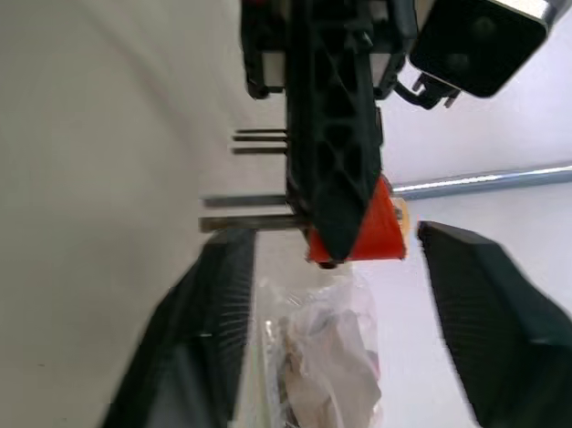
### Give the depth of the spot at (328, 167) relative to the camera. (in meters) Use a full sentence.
The spot at (328, 167) sits 0.098 meters from the camera.

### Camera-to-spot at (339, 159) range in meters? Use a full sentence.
The distance from the camera to the spot at (339, 159) is 0.096 meters.

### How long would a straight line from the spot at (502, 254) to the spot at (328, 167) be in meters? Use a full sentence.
The spot at (328, 167) lies at a distance from the spot at (502, 254) of about 0.046 meters.

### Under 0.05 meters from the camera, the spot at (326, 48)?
no

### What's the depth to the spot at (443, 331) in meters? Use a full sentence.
The picture puts the spot at (443, 331) at a depth of 0.087 meters.

